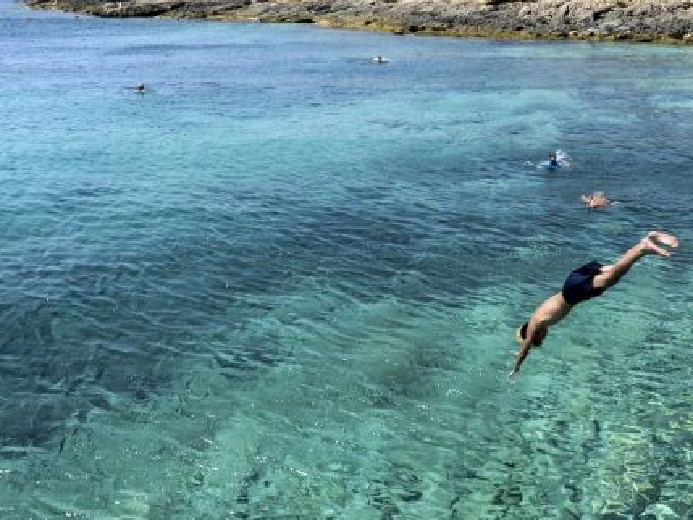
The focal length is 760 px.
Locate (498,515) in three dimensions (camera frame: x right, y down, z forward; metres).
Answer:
(1.92, 3.23, 9.42)

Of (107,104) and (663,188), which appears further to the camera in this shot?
(107,104)

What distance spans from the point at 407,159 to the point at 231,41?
161 ft

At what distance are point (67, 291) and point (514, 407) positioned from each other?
9.70 metres

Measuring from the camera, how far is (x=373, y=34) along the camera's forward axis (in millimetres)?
76256

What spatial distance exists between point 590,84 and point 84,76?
3164 cm

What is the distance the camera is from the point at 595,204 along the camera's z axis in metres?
21.7

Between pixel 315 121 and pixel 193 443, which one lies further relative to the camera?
pixel 315 121

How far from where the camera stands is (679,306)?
1520cm

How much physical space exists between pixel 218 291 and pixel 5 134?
66.2 ft

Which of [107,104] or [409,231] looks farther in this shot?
[107,104]

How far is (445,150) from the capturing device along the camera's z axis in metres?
29.0

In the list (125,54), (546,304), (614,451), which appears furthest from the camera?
(125,54)

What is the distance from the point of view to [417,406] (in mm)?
11809

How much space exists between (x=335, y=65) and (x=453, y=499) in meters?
47.4

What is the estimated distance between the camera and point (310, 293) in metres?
15.9

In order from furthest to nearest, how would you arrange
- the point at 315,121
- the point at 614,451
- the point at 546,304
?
the point at 315,121, the point at 614,451, the point at 546,304

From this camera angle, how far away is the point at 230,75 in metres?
50.2

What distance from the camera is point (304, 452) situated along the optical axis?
35.2 feet

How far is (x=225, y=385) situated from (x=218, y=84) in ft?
119

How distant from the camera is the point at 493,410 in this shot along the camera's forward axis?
11.6m

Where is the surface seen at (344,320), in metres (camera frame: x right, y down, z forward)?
(-0.02, 1.18, 14.68)

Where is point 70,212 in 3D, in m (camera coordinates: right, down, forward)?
(-7.68, -1.32, 21.46)
